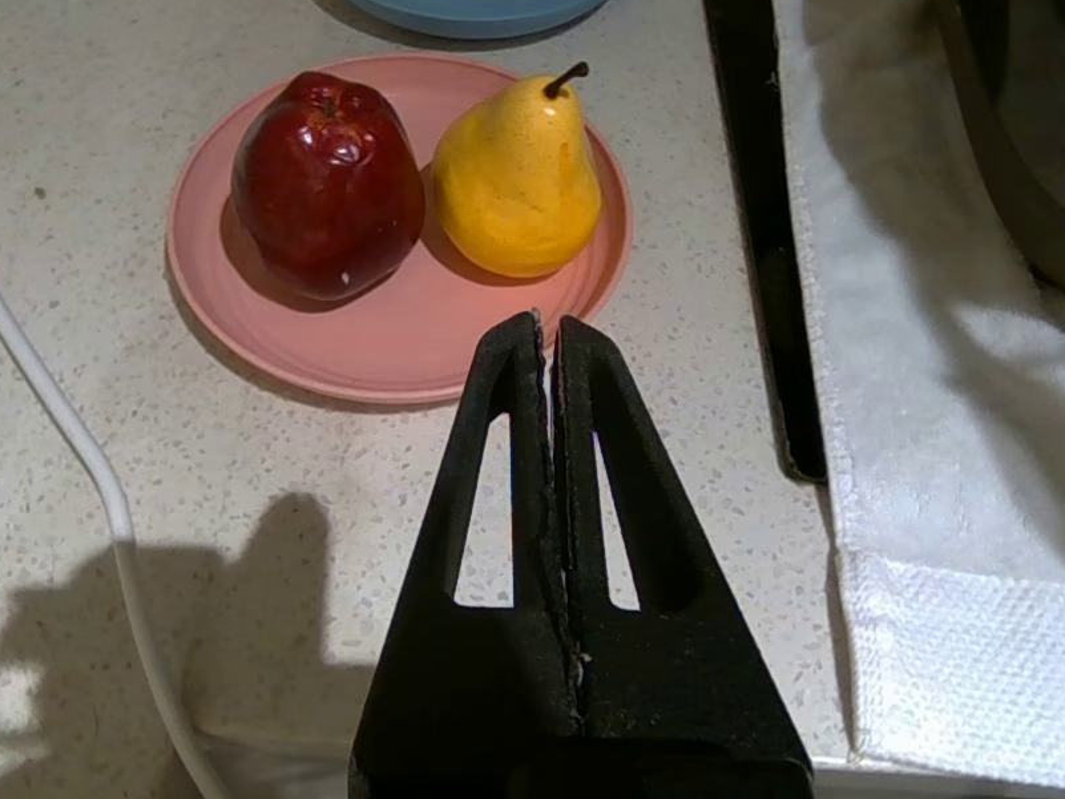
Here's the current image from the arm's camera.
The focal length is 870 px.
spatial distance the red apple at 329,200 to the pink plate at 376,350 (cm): 6.9
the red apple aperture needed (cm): 7.8
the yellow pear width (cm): 6.4
